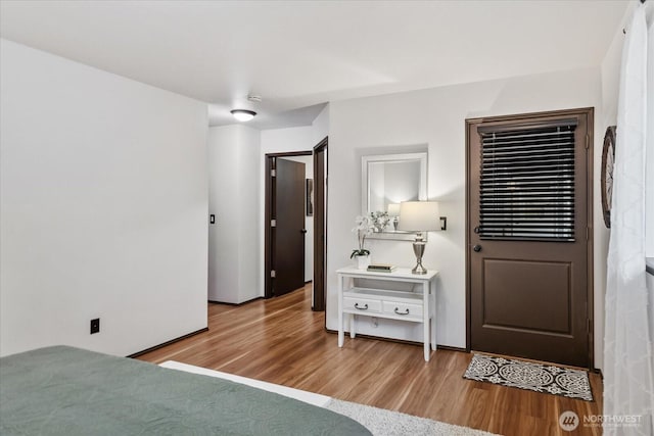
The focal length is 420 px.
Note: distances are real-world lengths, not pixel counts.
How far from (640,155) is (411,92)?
7.75 ft

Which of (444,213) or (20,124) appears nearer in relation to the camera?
(20,124)

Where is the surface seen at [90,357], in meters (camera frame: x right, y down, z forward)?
(-1.00, 0.59, 1.77)

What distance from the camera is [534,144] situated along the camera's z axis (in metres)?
3.41

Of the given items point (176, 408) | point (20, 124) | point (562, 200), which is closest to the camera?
point (176, 408)

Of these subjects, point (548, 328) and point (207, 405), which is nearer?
point (207, 405)

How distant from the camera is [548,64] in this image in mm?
3195

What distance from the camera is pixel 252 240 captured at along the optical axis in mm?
5762

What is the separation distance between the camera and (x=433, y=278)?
365 centimetres

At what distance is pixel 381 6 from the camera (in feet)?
7.48

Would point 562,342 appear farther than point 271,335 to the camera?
No

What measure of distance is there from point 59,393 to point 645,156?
8.10 feet

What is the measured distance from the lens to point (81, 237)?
10.4 feet

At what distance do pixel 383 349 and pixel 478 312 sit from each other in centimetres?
90

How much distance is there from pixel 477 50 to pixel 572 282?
1.95 metres

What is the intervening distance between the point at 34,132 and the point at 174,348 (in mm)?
2106

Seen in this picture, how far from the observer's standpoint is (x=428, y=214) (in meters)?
3.51

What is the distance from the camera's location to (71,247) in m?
3.12

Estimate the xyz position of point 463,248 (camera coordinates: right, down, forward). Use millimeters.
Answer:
(1204, 271, 3678)

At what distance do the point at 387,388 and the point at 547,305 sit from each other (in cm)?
154

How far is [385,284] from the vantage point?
4.07 m

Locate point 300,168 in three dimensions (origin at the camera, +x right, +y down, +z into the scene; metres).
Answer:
(-0.42, -0.78, 6.64)

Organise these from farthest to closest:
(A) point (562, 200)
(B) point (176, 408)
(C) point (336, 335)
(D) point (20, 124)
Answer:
(C) point (336, 335) → (A) point (562, 200) → (D) point (20, 124) → (B) point (176, 408)
